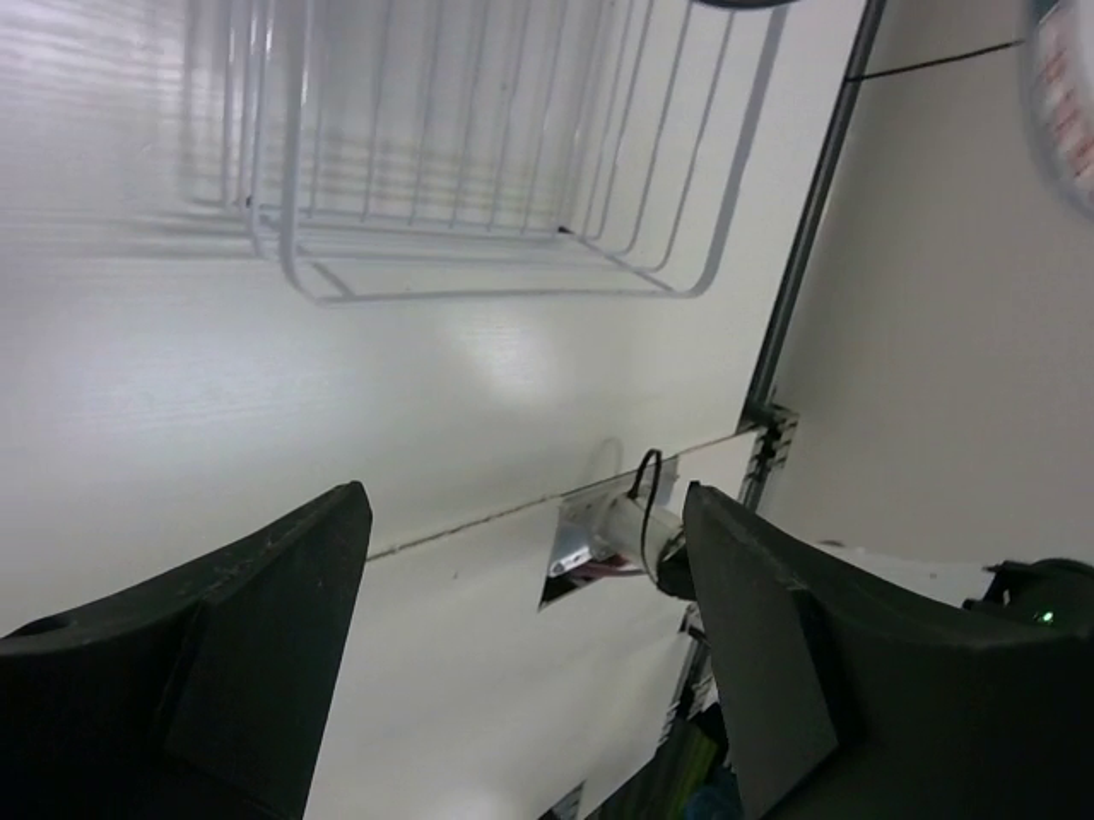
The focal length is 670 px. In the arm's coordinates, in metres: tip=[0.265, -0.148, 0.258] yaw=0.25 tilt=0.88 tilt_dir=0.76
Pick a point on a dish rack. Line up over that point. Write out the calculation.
Dish rack: pixel (423, 149)
Going straight down, the gripper lands at: (132, 275)
Error right in the image: about 0.166 m
Error up in the image: about 0.039 m
Image right, in the arm's axes = (cos(yaw), sin(yaw)) = (cos(0.25), sin(0.25)) = (0.969, 0.247)
Image up, in the arm's axes = (-sin(yaw), cos(yaw)) = (-0.247, 0.969)
Move = error right * image right + error up * image up = 0.166 * (0.969, 0.247) + 0.039 * (-0.247, 0.969) = (0.151, 0.079) m
Target = tip + move = (0.265, -0.148) + (0.151, 0.079) = (0.416, -0.069) m
Length of the move = sqrt(0.151^2 + 0.079^2) = 0.170 m
Already lined up (within 0.02 m)? 0.170 >= 0.02, so no
